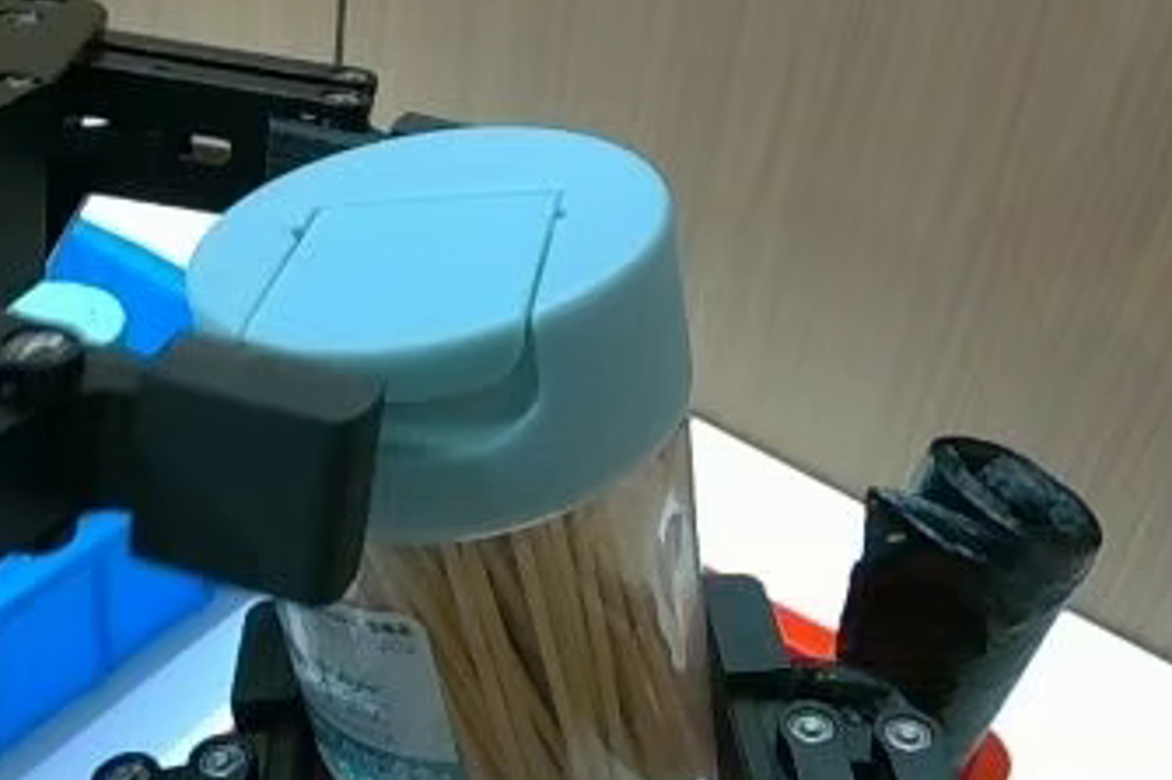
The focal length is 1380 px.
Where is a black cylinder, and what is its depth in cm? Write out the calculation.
Location: (977, 554)
Opposite edges: (866, 529), (1040, 640)
Apparent size = √((1040 − 866)² + (640 − 529)²) = 206 px
Actual size ≈ 5.0 cm
Distance = focal length × actual size ÷ apparent size = 1380 × 5.0 ÷ 206 = 33.5 cm
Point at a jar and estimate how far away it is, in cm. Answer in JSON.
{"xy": [502, 680], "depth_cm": 12.3}
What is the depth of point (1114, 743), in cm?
49.5
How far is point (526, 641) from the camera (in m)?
0.121
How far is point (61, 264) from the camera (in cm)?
58.9
